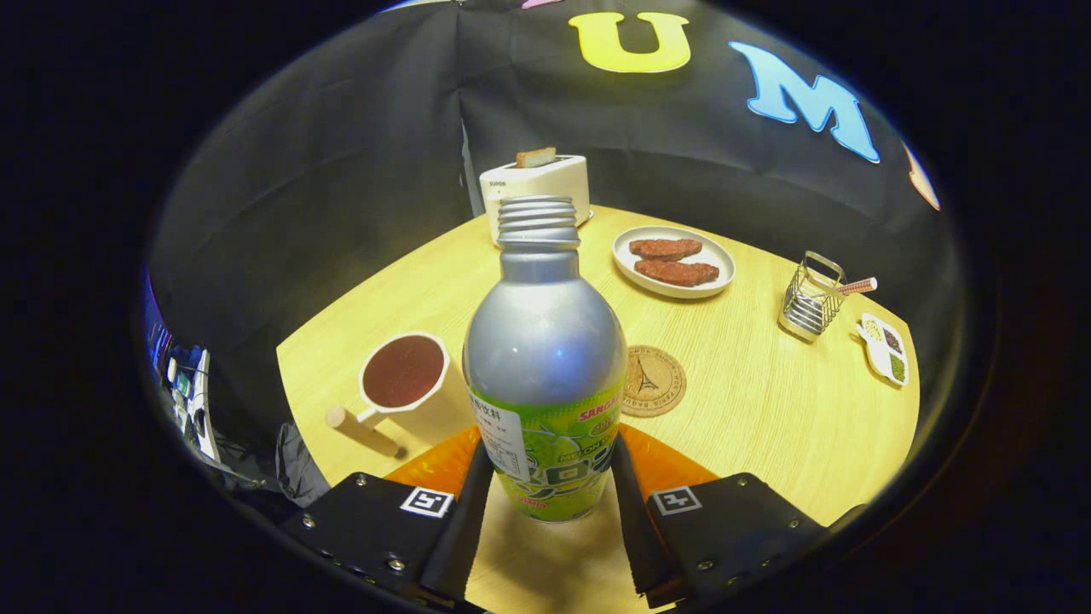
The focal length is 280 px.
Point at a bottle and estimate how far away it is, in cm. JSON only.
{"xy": [543, 350], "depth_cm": 7.9}
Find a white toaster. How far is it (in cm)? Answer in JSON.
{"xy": [558, 177], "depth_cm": 43.1}
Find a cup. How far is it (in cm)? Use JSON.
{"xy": [411, 385], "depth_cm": 25.1}
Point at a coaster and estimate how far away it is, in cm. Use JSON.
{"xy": [657, 376], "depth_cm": 25.9}
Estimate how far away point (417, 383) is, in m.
0.259
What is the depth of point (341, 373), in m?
0.338
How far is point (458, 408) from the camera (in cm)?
19.4
